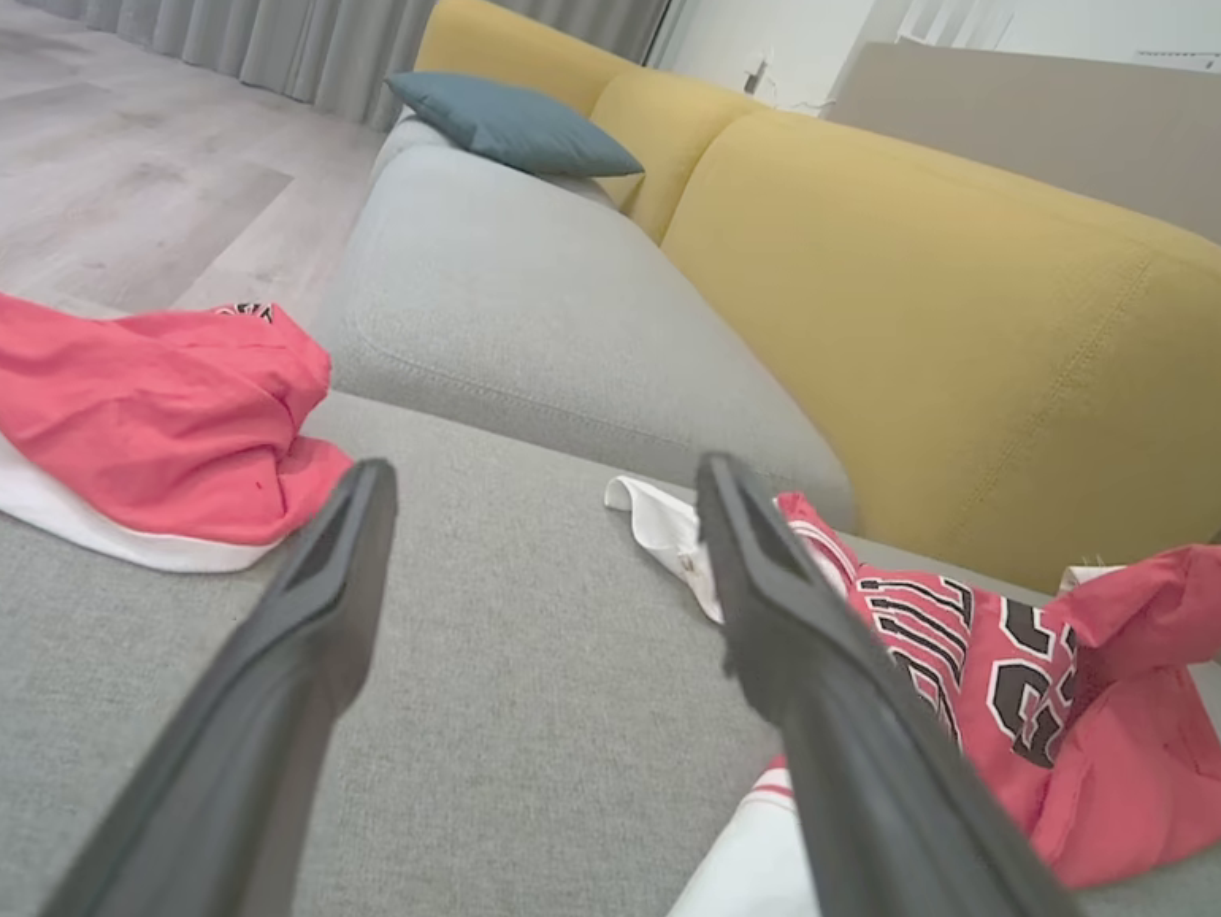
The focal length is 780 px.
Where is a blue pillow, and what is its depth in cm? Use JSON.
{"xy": [511, 126], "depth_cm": 165.8}
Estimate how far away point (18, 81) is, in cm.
210.7
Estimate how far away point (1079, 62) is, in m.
1.14
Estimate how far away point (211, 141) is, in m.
2.29
